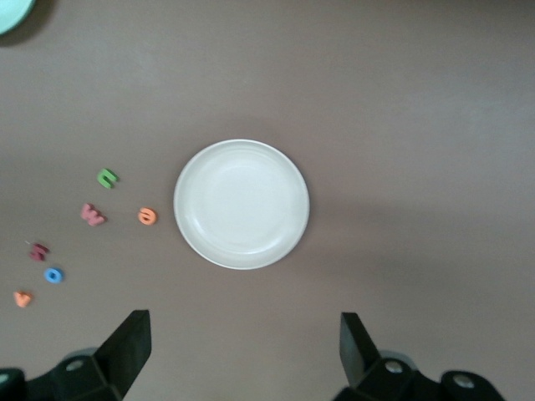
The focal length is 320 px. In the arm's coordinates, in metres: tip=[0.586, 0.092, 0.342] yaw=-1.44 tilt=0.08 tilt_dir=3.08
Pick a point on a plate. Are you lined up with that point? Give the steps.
Plate: pixel (242, 205)
Going straight down, the gripper lands at: (263, 198)
Error right in the image ≈ -0.032 m
Error up in the image ≈ -0.010 m
Image right, in the arm's axes = (cos(yaw), sin(yaw)) = (cos(-1.44), sin(-1.44)) = (0.130, -0.991)
Image up, in the arm's axes = (-sin(yaw), cos(yaw)) = (0.991, 0.130)
Move = error right · image right + error up · image up = -0.032 · (0.130, -0.991) + (-0.010) · (0.991, 0.130) = (-0.014, 0.030) m
Goal = tip + move = (0.586, 0.092) + (-0.014, 0.030) = (0.572, 0.122) m
Distance to move = √((-0.014)² + 0.030²) = 0.033 m
Lined up (within 0.02 m)? 0.033 ≥ 0.02, so no
